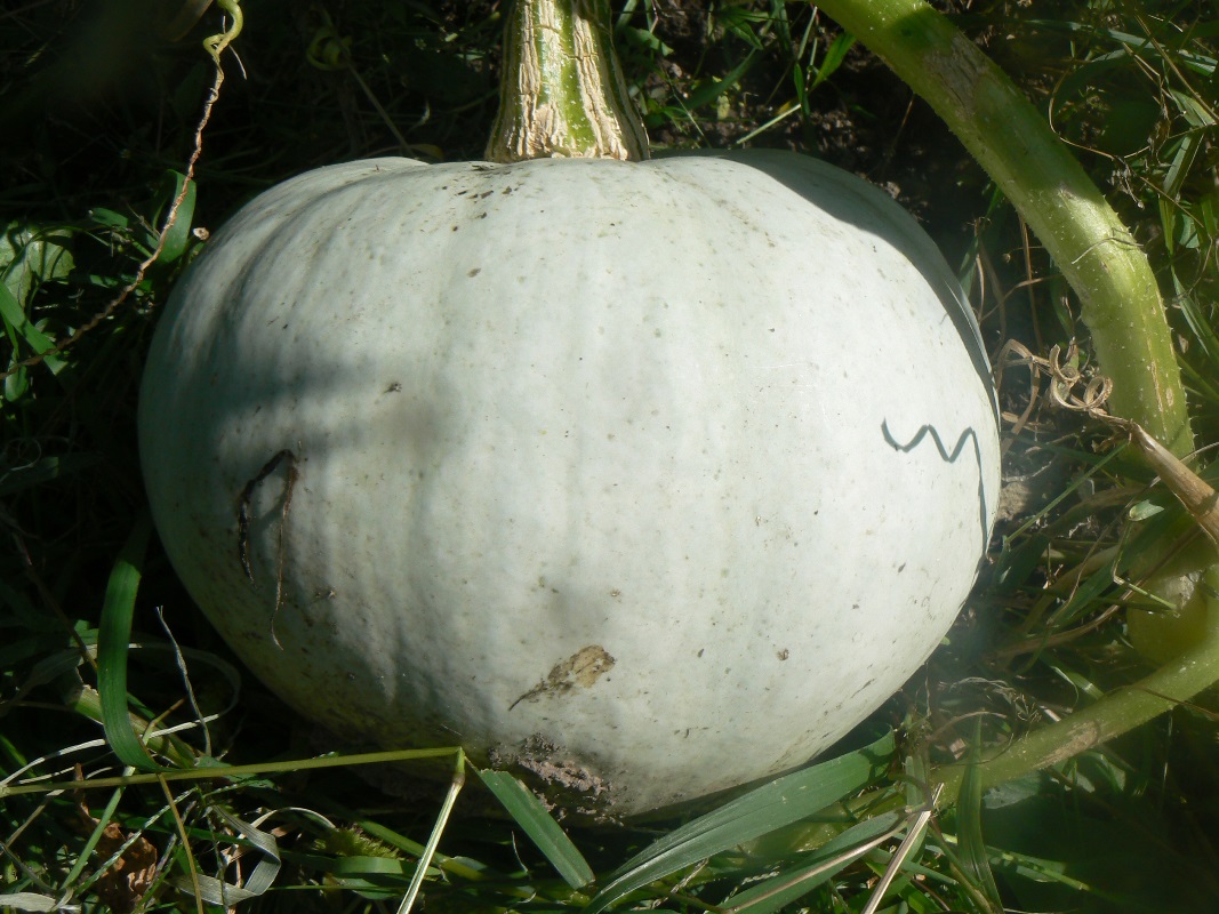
Operator: Tell me if the white pumpkin at (579, 457) is farther away than the green grass blade at (117, 649).
a: Yes b: No
Robot: b
Operator: Estimate depth: the dry curled tendril at (1066, 381).
a: 55.9 cm b: 31.8 cm
Robot: a
Operator: Please determine whether the spot at (799, 279) is closer to the camera than the spot at (1060, 680).
a: Yes b: No
Robot: a
